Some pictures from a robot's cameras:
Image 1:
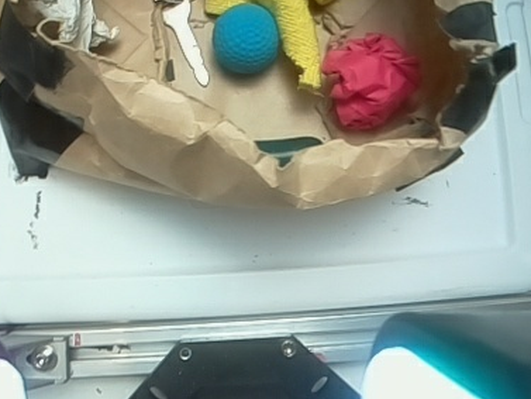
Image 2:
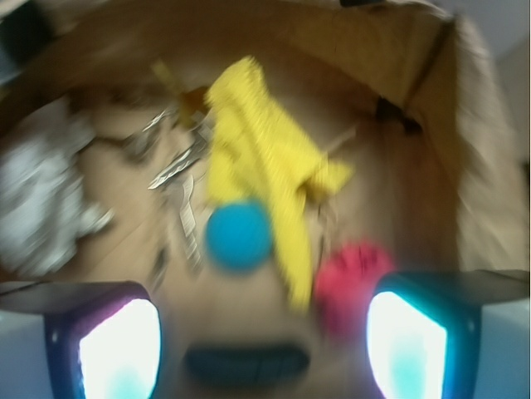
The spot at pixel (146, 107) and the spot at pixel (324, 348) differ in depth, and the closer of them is the spot at pixel (324, 348).
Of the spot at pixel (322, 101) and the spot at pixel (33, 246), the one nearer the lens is the spot at pixel (33, 246).
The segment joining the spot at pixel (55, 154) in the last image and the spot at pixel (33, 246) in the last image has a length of 2.0 inches.
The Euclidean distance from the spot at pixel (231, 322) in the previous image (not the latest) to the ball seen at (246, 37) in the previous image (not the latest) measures 6.6 inches.
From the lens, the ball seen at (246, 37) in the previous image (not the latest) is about 10.5 inches away.
